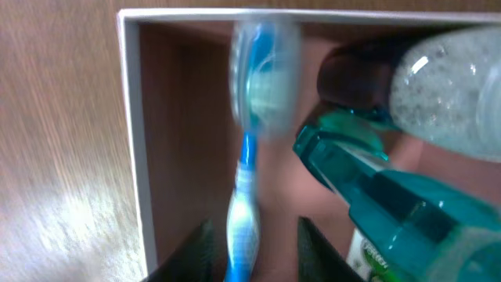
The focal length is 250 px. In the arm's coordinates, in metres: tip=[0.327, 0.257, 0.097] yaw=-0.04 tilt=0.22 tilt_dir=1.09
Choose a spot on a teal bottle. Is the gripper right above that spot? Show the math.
Teal bottle: at (430, 227)
Spot straight below the gripper: (236, 154)
Error right in the picture ≈ 0.047 m
Error up in the picture ≈ 0.016 m (measured in the arm's xy plane; from this camera angle, the point appears below the landing spot)
Picture right, in the arm's axes = (cos(yaw), sin(yaw)) = (cos(-0.04), sin(-0.04)) = (0.999, -0.040)
Picture up, in the arm's axes = (-sin(yaw), cos(yaw)) = (0.040, 0.999)
Move = error right × picture right + error up × picture up = 0.047 × (0.999, -0.040) + 0.016 × (0.040, 0.999) = (0.048, 0.014) m
New position = tip + move = (0.327, 0.257) + (0.048, 0.014) = (0.375, 0.271) m
Length of the move = √(0.048² + 0.014²) = 0.050 m
Lined up (within 0.02 m)? 0.050 ≥ 0.02, so no
